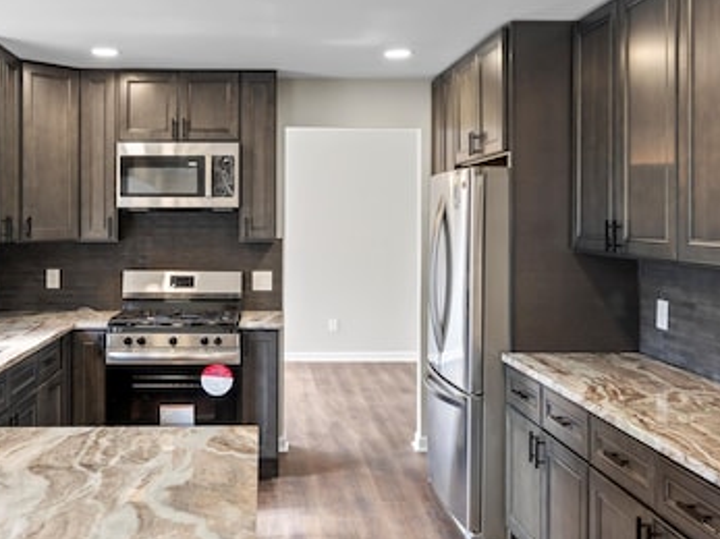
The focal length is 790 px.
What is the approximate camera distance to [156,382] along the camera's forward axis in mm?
4242

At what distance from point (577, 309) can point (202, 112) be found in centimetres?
235

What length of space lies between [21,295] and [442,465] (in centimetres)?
268

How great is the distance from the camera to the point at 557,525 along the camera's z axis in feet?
10.3

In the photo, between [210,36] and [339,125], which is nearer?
[210,36]

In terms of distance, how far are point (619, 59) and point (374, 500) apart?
2453mm

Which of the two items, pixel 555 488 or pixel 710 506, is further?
pixel 555 488

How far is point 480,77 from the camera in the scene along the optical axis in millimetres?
4004

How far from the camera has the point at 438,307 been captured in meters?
4.07

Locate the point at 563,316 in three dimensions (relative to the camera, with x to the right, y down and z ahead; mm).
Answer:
(897, 202, 3690)

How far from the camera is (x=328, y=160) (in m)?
7.94

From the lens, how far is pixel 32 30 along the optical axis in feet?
11.6

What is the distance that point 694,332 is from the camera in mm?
3280

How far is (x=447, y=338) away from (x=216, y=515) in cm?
245

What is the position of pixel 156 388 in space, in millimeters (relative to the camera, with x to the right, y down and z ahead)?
(-1108, 646, 4245)

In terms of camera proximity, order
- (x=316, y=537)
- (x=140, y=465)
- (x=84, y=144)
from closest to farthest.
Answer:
(x=140, y=465)
(x=316, y=537)
(x=84, y=144)

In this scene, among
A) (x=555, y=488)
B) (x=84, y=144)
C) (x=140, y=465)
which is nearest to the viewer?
(x=140, y=465)

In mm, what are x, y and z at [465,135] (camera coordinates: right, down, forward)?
(554, -718, 4268)

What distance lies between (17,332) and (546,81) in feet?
9.20

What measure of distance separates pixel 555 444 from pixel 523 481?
45cm

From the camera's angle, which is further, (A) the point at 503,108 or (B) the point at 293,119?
(B) the point at 293,119

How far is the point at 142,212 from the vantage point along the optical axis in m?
4.83

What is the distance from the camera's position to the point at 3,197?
3.97 metres
